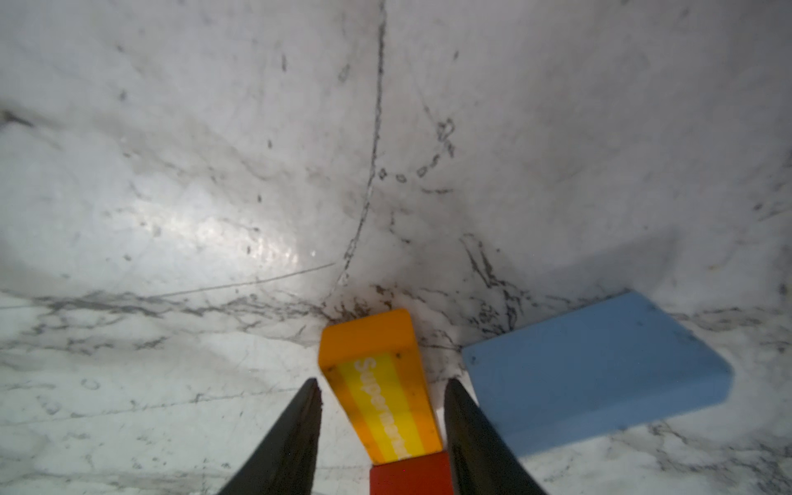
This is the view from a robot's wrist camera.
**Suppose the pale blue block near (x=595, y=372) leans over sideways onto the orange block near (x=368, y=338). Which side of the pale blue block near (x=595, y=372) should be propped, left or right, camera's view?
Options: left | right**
left

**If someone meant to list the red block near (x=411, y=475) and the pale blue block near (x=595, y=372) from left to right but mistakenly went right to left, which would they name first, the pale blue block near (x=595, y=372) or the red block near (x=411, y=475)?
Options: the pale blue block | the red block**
the pale blue block

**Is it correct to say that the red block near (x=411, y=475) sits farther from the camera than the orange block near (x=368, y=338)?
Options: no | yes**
yes

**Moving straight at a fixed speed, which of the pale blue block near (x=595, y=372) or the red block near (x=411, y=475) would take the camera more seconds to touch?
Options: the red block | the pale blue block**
the red block

